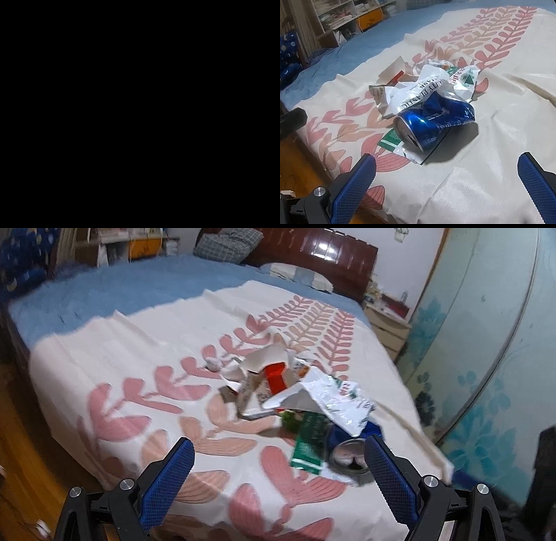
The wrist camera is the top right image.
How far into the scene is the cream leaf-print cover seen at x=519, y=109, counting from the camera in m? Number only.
0.242
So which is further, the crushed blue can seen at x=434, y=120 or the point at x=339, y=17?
point at x=339, y=17
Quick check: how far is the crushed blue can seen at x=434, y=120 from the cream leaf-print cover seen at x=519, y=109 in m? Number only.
0.138
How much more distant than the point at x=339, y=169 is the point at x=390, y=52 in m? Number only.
0.519
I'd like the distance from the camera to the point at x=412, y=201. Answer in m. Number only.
0.182
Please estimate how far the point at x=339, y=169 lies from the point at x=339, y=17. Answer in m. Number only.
2.345
